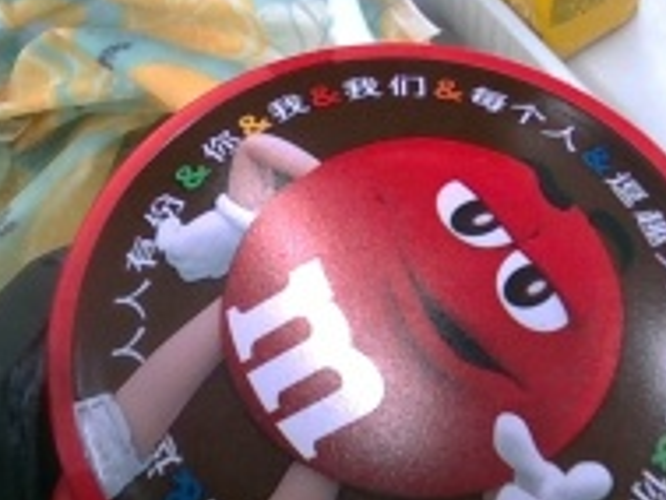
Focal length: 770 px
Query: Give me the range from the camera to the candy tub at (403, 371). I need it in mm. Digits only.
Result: 72
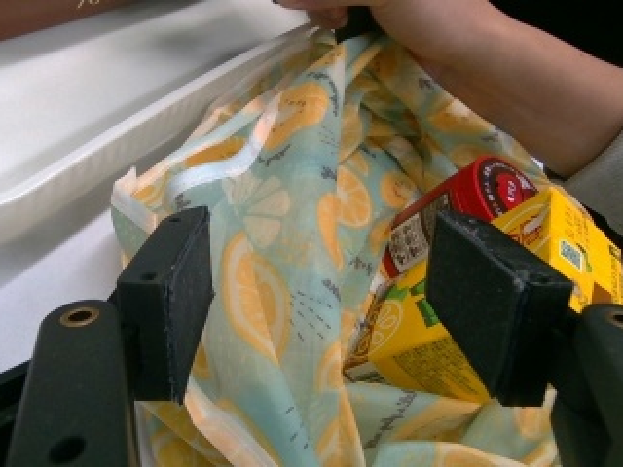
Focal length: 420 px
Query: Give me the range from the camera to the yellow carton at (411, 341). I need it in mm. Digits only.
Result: 179
